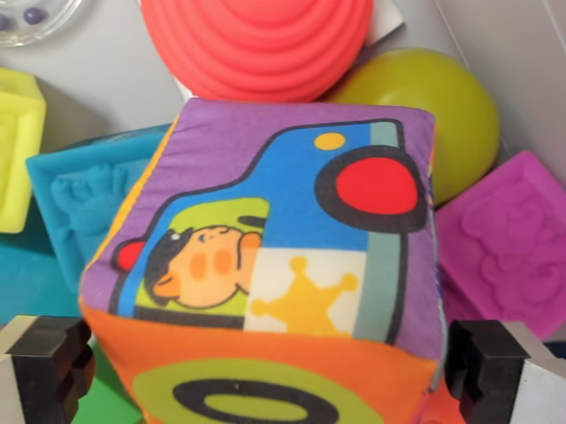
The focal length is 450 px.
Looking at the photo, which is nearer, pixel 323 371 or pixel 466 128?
pixel 323 371

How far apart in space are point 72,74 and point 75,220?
0.080 meters

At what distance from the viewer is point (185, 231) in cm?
9.8

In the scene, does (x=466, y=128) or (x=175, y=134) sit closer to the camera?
(x=175, y=134)

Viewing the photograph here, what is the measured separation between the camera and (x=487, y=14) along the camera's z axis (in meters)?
0.155

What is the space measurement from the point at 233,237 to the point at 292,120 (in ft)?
0.144

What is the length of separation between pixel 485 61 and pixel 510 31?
0.023m

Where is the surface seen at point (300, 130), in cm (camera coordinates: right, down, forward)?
(0.3, -2.2, 11.9)

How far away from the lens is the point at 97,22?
20.3 centimetres

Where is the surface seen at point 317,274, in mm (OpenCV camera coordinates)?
(6, 12, 88)

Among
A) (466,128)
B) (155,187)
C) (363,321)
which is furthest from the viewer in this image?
(466,128)

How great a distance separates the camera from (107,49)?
0.206 m

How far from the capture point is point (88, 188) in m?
0.168

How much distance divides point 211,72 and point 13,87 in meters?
0.086

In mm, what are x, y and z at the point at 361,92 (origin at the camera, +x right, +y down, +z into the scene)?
(26, -43, 160)

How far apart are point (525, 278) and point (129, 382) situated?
0.133 metres

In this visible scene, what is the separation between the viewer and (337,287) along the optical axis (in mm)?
87

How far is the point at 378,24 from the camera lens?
0.188 meters

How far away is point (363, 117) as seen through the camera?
0.393 ft

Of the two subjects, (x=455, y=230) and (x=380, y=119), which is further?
(x=455, y=230)

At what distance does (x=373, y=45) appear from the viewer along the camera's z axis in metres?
0.197

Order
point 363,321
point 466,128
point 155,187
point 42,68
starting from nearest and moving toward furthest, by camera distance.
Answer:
point 363,321
point 155,187
point 466,128
point 42,68
